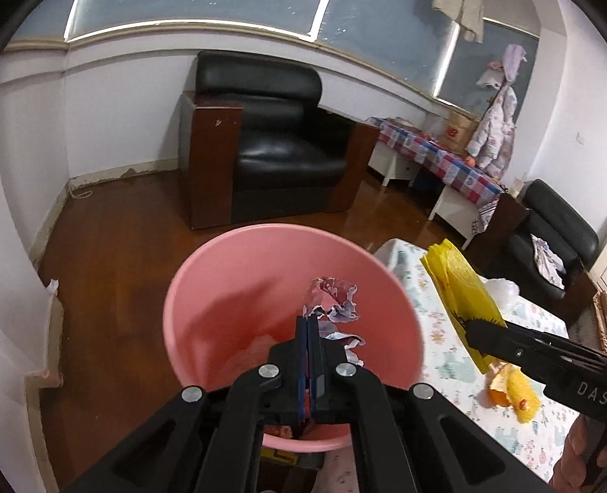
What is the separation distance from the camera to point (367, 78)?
1609 millimetres

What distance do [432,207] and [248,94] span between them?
1.71 meters

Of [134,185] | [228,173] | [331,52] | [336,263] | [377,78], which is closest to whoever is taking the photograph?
[336,263]

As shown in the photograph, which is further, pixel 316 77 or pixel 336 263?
pixel 316 77

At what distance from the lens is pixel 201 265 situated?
8.42 inches

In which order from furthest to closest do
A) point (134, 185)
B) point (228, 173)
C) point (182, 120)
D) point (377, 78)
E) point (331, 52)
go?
point (377, 78) > point (331, 52) > point (134, 185) > point (182, 120) > point (228, 173)

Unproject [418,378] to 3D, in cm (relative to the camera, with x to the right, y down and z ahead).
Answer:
(9.1, 10.3, 15.9)

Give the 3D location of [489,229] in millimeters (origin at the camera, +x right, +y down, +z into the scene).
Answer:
(1184, -131, 1246)

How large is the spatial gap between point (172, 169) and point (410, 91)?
2.18m

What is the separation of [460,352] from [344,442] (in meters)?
0.20

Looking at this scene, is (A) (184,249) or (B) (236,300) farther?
(A) (184,249)

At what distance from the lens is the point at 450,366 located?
215 mm

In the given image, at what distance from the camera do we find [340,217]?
55.07 inches

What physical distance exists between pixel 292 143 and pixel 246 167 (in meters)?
0.36

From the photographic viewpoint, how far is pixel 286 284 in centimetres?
30.9

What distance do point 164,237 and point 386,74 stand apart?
6.648 ft

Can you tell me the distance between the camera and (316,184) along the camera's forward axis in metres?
1.15

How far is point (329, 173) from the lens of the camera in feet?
3.74

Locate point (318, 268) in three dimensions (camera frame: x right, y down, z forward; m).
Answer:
(0.018, 0.026, 0.293)

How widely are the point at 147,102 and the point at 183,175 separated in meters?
0.66

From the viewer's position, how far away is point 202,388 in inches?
2.57

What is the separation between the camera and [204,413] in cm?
5.8
